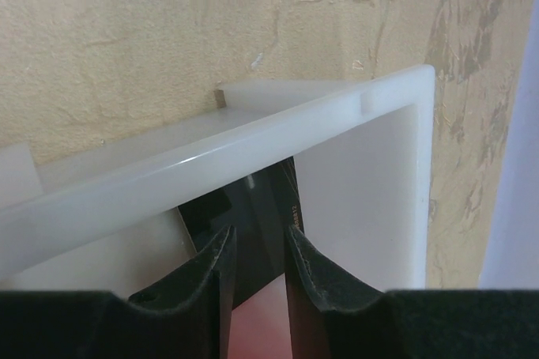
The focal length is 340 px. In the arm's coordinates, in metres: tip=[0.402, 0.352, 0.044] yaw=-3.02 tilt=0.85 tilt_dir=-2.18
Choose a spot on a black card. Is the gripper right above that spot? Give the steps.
Black card: pixel (261, 198)
Going straight down, the gripper lands at: (232, 216)
Error right in the image ≈ 0.017 m
Error up in the image ≈ 0.005 m
Image right, in the arm's axes = (cos(yaw), sin(yaw)) = (cos(-3.02), sin(-3.02)) = (-0.993, -0.121)
Image up, in the arm's axes = (-sin(yaw), cos(yaw)) = (0.121, -0.993)
Move = error right · image right + error up · image up = 0.017 · (-0.993, -0.121) + 0.005 · (0.121, -0.993) = (-0.016, -0.007) m
New position = tip + move = (0.402, 0.352) + (-0.016, -0.007) = (0.386, 0.345) m
Length of the move = √((-0.016)² + (-0.007)²) = 0.017 m
Lined up (within 0.02 m)? 0.017 < 0.02, so yes
